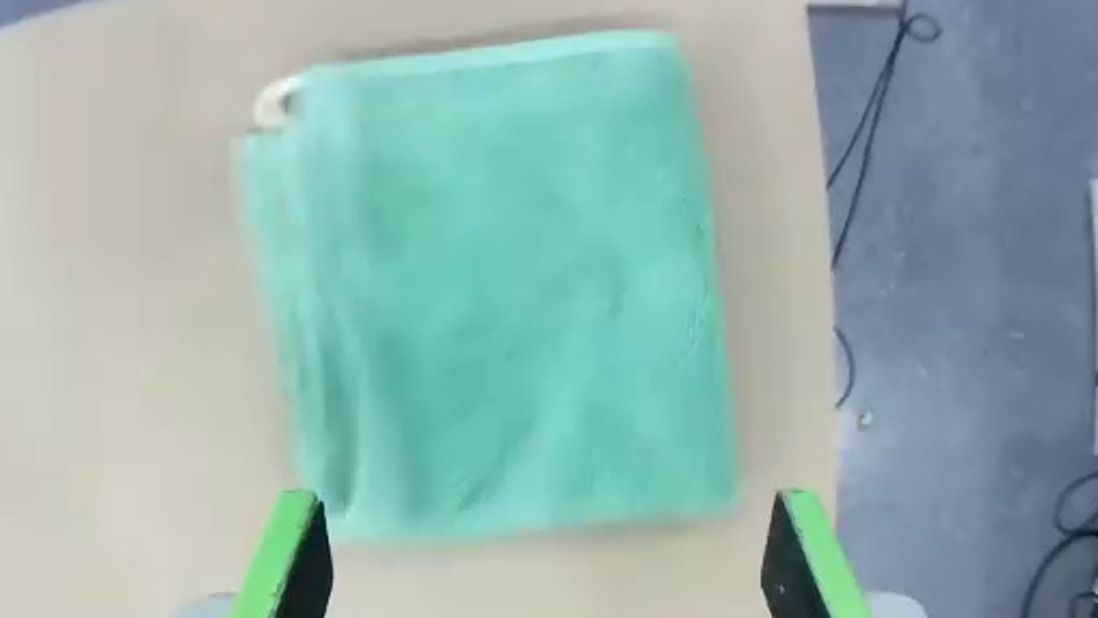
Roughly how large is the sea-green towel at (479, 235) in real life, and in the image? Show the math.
Real size ~ 17.9 cm
Edges: (459, 53), (512, 529)
Apparent size = sqrt((512 - 459)**2 + (529 - 53)**2) = 479 px
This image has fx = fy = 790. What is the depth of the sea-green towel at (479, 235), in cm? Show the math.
Distance = focal length * real size / apparent size = 790 * 17.9 / 479 = 29.5 cm
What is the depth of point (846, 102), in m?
1.16
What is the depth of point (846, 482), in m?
1.21
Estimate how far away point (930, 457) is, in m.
1.20
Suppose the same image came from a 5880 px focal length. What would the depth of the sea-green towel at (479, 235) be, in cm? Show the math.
Distance = focal length * real size / apparent size = 5880 * 17.9 / 479 = 219.7 cm
